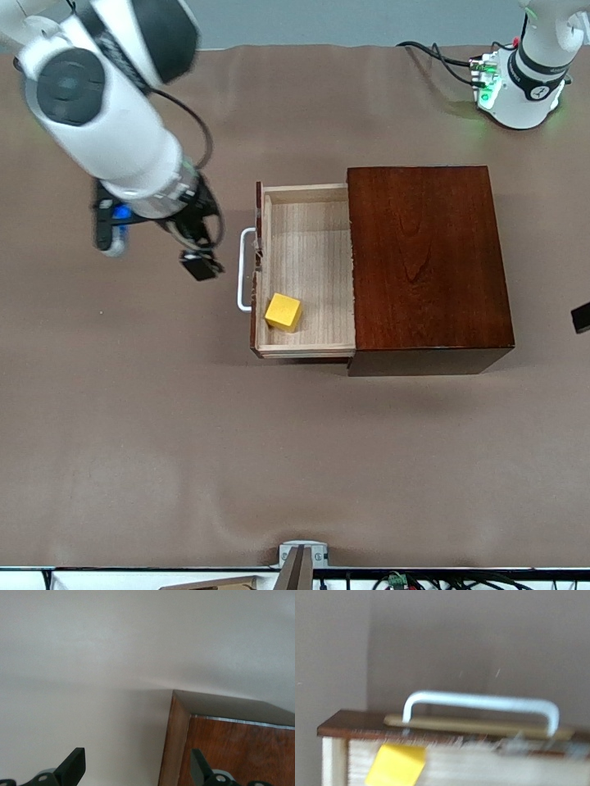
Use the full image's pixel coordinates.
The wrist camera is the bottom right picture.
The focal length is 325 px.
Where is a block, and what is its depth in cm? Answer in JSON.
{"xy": [396, 769], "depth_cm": 33.9}
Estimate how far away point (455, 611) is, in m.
0.446
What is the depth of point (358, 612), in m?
0.444
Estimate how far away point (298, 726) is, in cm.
48.3
